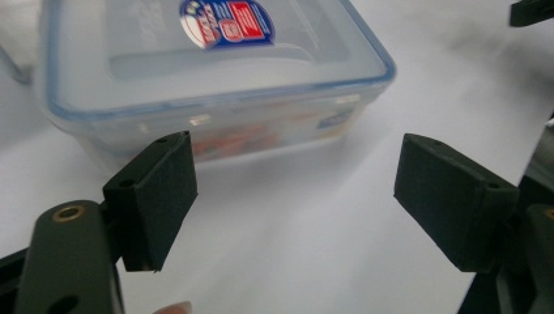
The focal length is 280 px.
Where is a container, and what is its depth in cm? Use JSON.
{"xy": [211, 72], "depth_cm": 15.1}
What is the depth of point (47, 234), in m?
0.062
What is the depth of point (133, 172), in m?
0.078
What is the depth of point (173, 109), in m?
0.134
